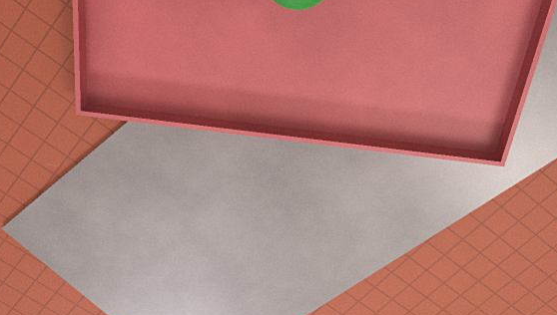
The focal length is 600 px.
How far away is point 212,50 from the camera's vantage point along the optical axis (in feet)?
1.235

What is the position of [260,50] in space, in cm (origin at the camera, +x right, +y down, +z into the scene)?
(-1.2, -6.7, 37.5)

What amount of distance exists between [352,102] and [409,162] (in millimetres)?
62

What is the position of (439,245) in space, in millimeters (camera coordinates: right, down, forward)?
(119, 65, 447)

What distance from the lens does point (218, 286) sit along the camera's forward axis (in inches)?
18.41

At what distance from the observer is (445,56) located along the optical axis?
1.224 feet

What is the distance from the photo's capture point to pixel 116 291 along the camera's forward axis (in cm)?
47.3

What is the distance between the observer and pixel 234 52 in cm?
37.7

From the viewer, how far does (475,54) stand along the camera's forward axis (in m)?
0.372

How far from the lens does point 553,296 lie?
465mm

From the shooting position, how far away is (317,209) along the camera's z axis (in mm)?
432
